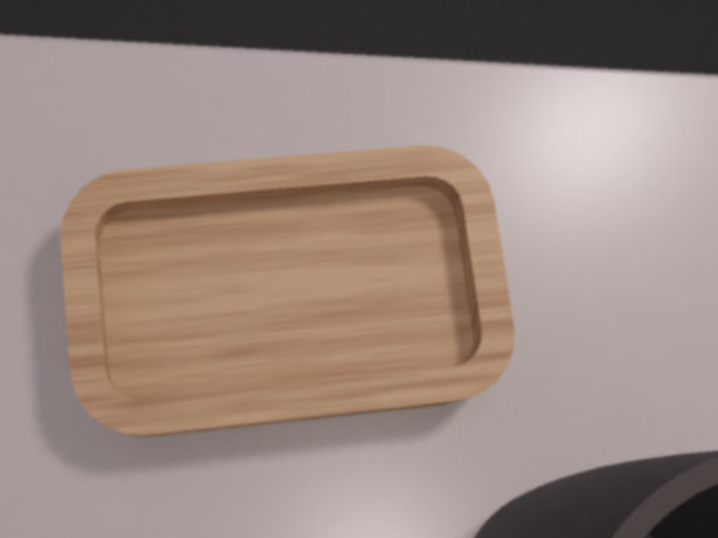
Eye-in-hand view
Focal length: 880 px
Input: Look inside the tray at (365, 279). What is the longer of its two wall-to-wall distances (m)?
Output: 0.093
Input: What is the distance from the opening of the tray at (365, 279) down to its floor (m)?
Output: 0.008
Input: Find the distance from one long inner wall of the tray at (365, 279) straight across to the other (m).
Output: 0.050
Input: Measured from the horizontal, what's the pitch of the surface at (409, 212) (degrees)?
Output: 0
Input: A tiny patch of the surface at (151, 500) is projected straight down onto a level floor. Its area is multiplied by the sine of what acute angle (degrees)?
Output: 90
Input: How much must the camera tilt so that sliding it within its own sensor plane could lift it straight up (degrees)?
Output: 74
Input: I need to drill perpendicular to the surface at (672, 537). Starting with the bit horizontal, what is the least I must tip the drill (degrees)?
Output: 9
